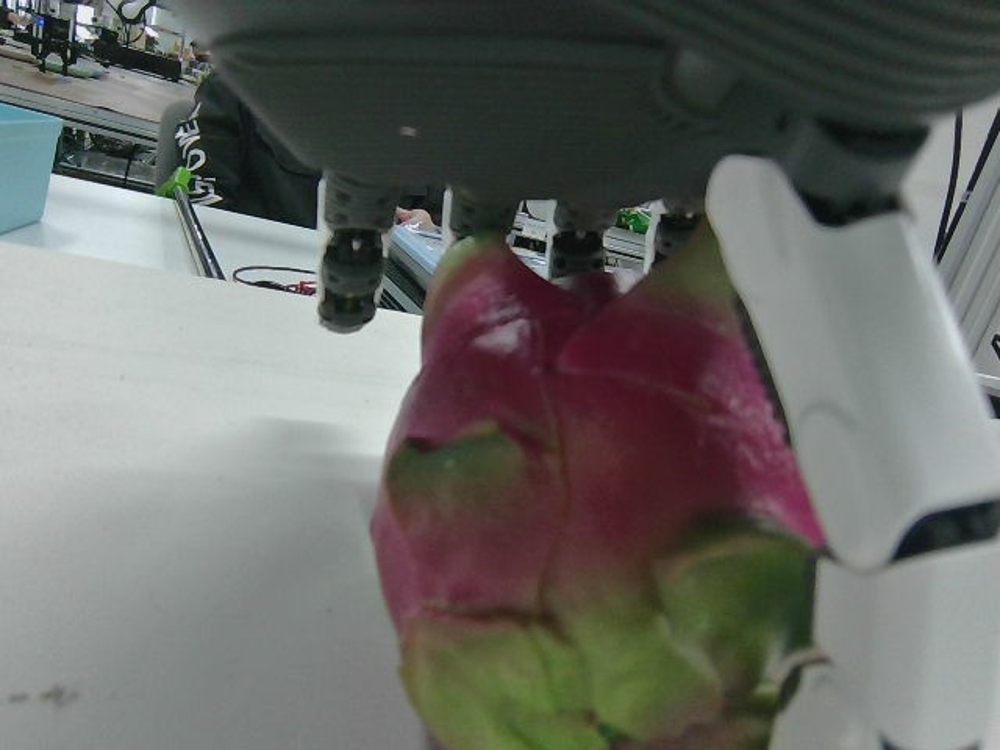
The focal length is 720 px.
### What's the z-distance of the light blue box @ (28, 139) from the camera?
26.1 in

